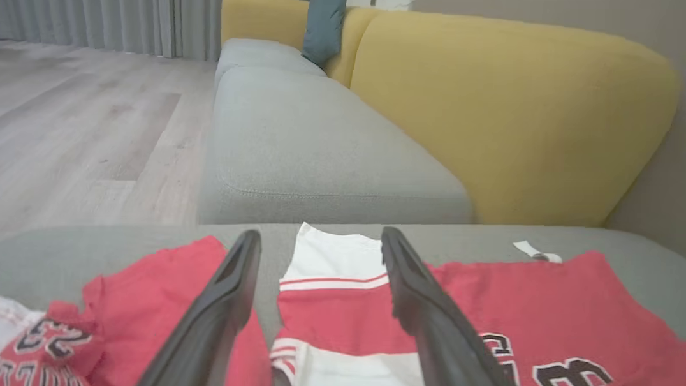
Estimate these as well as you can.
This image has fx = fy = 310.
Estimate how far from the lens the teal pillow is. (Unit: m) Number only. -> 1.66
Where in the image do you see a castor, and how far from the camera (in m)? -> No castor visible
